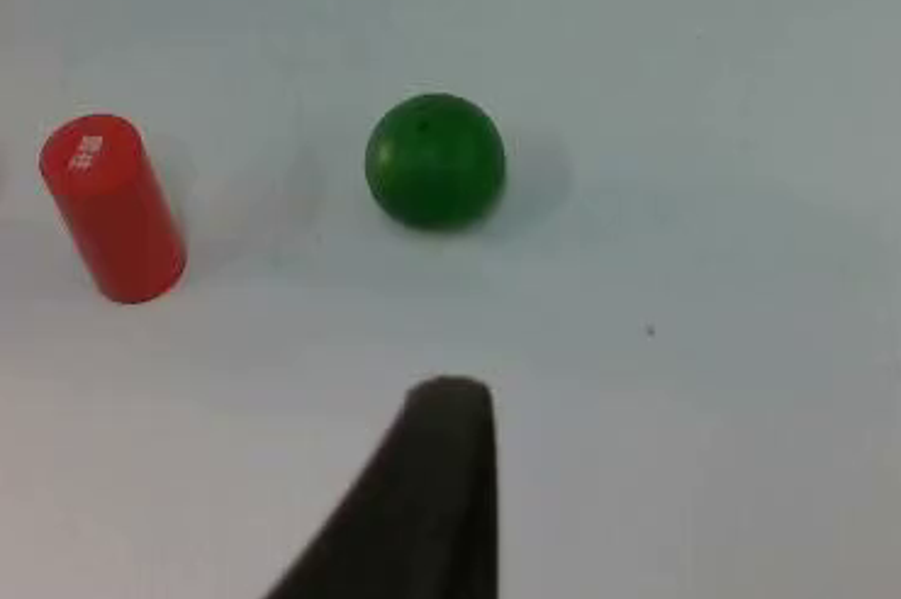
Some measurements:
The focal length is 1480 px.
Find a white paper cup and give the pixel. I don't see a white paper cup.
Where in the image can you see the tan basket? There isn't a tan basket in this view.
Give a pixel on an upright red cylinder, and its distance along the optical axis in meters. (113,208), 0.424 meters
